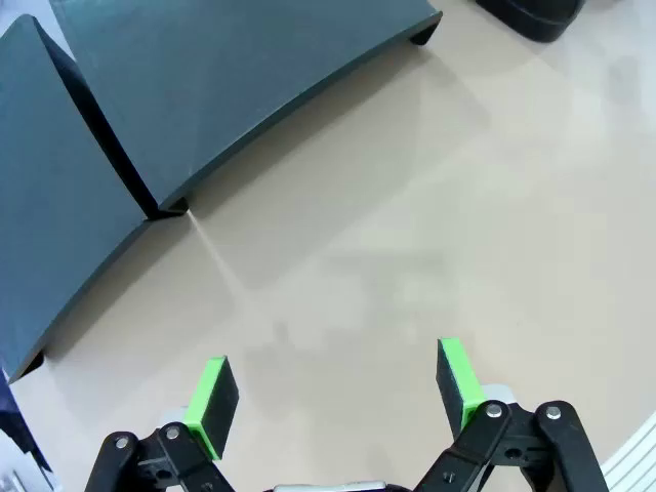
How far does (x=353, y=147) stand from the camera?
0.258 m

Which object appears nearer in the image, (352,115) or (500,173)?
(500,173)

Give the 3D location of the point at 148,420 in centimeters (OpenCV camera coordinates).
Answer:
(-15.1, 14.0, 26.2)

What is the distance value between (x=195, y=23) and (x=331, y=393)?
262 millimetres

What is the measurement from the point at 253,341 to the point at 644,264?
30.5 cm

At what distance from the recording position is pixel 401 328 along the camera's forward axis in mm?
241

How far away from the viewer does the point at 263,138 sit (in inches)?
10.61

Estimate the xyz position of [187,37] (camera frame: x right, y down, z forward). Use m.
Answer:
(-0.090, -0.136, 0.197)

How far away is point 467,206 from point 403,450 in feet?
0.574

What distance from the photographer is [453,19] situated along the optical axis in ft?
0.843

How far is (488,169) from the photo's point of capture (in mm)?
242

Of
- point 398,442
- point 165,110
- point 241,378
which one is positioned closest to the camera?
point 165,110

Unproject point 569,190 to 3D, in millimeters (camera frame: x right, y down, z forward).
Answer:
(175, -45, 231)

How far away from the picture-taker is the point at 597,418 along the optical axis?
209 mm

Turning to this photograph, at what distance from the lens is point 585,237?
22.6cm

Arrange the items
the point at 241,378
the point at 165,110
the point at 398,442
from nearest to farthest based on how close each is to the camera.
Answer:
the point at 165,110 < the point at 398,442 < the point at 241,378

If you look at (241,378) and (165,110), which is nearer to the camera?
(165,110)

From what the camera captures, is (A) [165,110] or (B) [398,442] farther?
(B) [398,442]

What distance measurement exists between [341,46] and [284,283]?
159mm

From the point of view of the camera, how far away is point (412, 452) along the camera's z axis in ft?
0.754

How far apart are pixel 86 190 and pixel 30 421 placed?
29.7cm

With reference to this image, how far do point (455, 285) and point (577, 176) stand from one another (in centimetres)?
12.8

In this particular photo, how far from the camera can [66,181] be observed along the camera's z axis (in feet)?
0.671
